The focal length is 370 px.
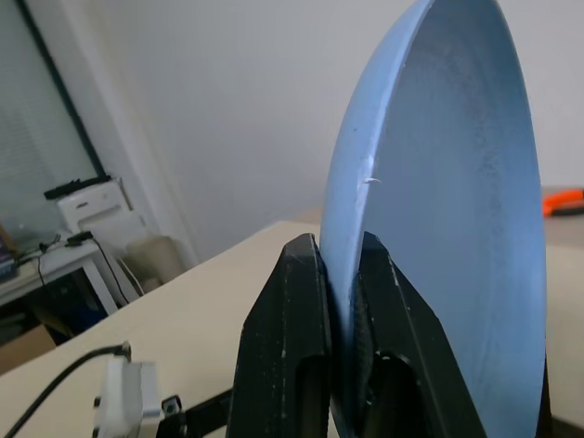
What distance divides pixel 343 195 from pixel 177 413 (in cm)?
21.0

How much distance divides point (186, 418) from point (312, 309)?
0.677 ft

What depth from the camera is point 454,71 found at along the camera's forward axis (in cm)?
14.8

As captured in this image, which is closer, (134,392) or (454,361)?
(454,361)

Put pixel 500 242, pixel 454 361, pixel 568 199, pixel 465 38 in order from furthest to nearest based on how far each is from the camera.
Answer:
pixel 568 199, pixel 500 242, pixel 465 38, pixel 454 361

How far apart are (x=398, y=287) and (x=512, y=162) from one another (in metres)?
0.17

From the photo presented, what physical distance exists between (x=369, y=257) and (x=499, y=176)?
15.5 cm

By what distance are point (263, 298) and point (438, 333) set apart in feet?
0.10

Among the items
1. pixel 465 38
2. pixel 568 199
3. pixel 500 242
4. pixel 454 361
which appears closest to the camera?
pixel 454 361

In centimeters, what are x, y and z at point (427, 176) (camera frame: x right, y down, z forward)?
(5.4, -1.7, 14.7)

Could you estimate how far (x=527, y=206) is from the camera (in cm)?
20.0

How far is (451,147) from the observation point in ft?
0.53

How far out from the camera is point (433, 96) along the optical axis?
14.2 cm

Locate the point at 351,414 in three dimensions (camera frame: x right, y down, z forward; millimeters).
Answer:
(11, 35, 65)

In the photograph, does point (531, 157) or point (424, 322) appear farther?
point (531, 157)

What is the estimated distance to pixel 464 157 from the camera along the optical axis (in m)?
0.17

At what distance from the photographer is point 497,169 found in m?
0.19

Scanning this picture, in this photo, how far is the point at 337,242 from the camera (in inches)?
2.84

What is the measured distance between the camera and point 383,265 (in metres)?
0.07

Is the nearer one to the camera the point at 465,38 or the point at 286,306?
the point at 286,306

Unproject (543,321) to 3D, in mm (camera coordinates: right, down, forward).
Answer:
(133, 54, 193)

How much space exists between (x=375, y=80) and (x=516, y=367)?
0.17 metres

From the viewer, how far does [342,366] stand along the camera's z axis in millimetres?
67
